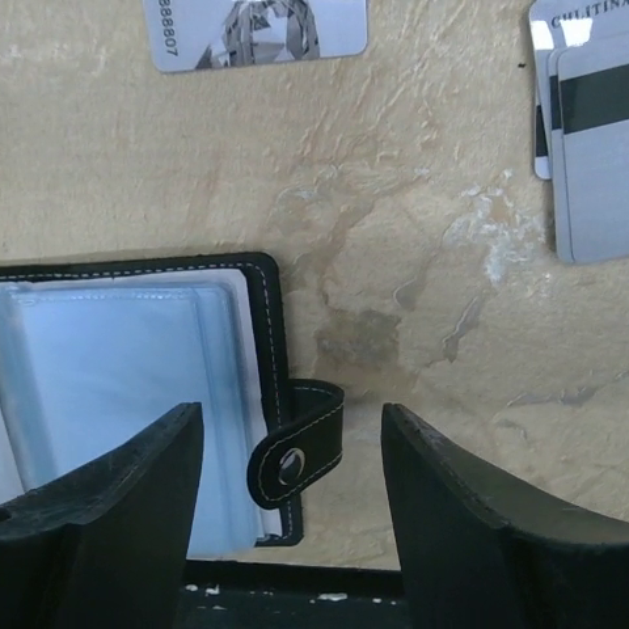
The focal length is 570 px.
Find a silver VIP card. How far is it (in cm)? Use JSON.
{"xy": [207, 33], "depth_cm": 14.1}
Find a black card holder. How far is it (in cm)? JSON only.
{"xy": [296, 455], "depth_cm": 14.5}
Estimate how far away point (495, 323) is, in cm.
16.5
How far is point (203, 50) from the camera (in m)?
0.14
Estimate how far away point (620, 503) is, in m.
0.18
